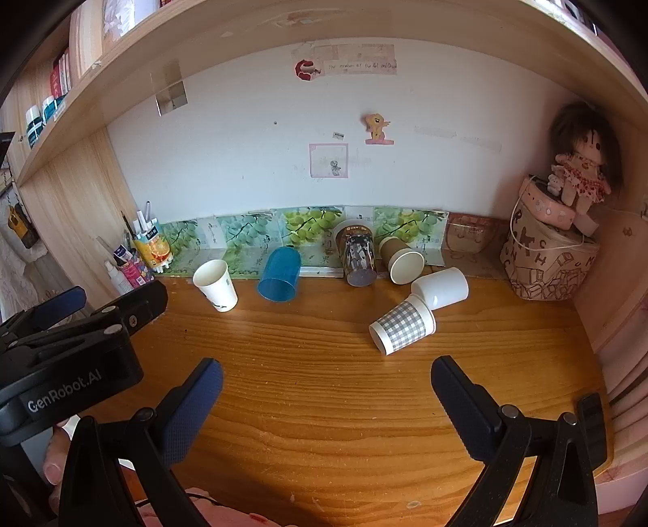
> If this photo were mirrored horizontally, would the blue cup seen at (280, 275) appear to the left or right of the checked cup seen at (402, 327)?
Right.
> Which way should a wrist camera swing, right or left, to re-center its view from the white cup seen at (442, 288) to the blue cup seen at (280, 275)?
Left.
